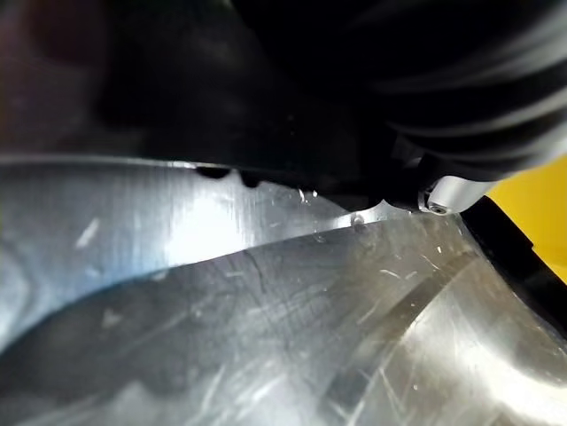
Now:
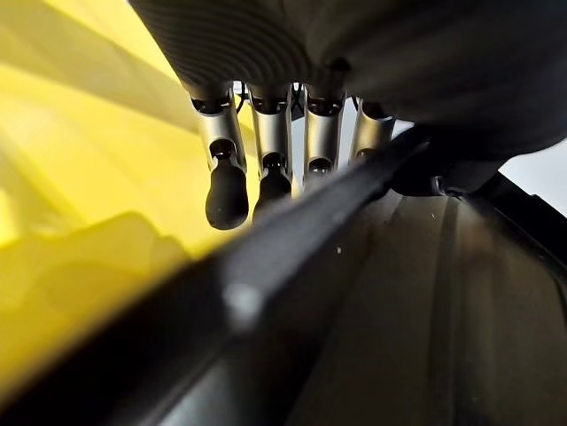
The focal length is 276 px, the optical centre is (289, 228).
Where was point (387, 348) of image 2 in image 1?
on the gripper
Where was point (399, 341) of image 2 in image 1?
on the gripper
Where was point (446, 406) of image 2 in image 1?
on the gripper
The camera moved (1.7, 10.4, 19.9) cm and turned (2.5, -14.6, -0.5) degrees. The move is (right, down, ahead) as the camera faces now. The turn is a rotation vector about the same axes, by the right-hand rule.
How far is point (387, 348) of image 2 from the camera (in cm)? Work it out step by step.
In image 1: it moves with the camera, so can't triangulate
Depth ≈ 3.9 cm
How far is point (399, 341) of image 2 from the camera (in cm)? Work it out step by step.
In image 1: it moves with the camera, so can't triangulate
Depth ≈ 4.1 cm
